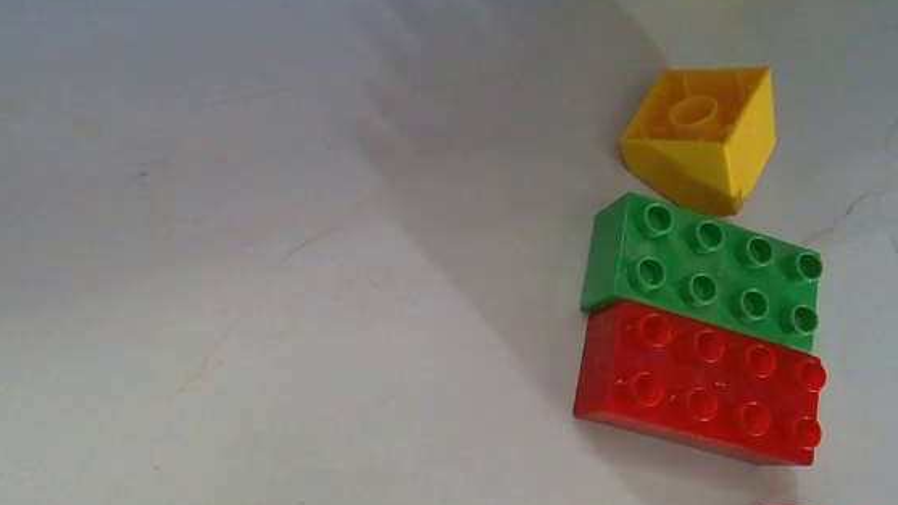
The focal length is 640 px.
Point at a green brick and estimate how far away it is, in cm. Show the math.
Pixel: (663, 255)
Opposite edges: (590, 248), (816, 289)
Size in pixels = √((816 − 590)² + (289 − 248)²) = 230 px
Actual size ≈ 6.6 cm
Distance from the camera = focal length × actual size / size in pixels = 640 × 6.6 / 230 = 18.4 cm
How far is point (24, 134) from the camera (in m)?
0.169
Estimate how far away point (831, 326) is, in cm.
20.5
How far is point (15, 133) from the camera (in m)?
0.169
